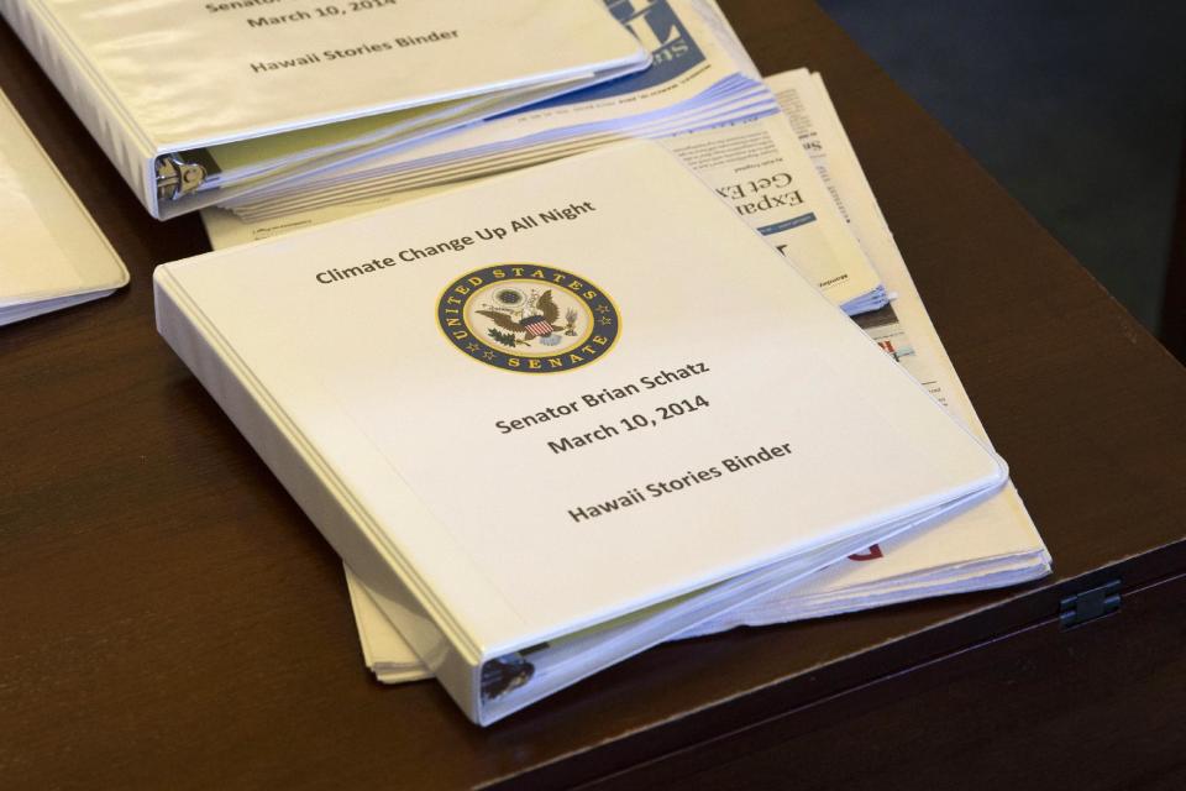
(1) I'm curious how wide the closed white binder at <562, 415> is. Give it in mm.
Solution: 275 mm
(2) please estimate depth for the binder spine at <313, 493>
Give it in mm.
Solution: 1054 mm
